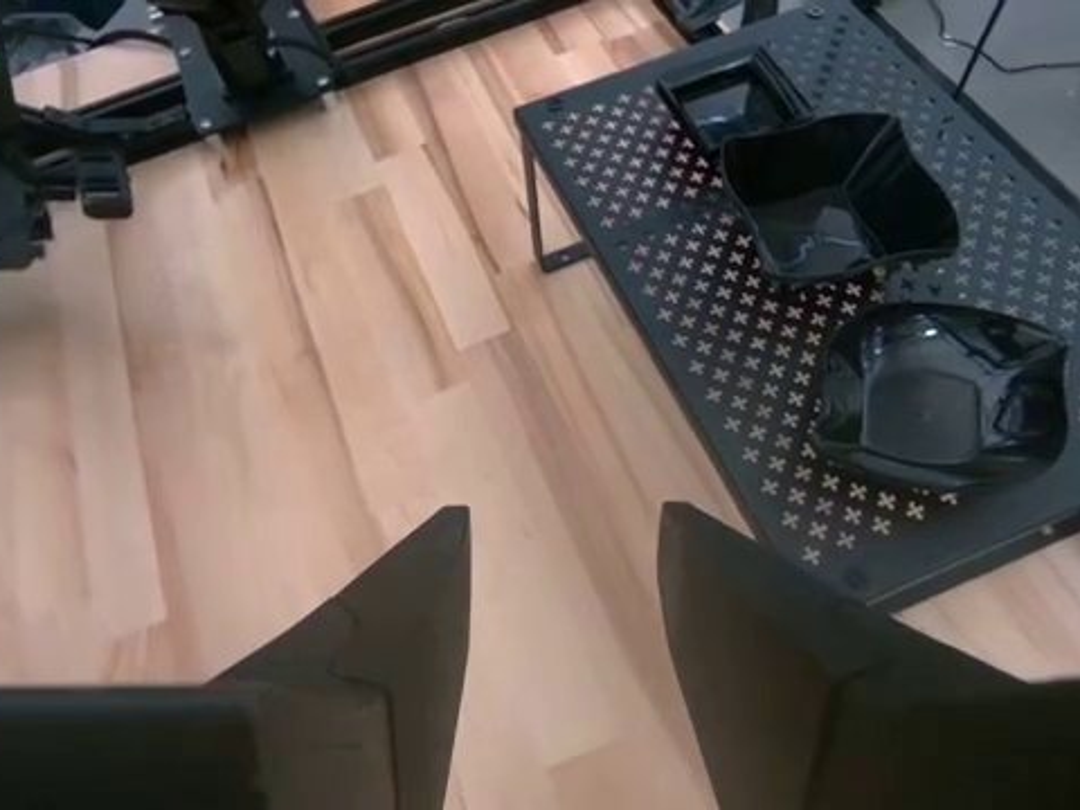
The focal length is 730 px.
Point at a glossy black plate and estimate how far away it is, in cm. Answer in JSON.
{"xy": [943, 374], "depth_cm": 30.0}
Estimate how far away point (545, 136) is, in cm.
41.7
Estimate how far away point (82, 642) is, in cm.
44.8
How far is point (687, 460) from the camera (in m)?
0.460
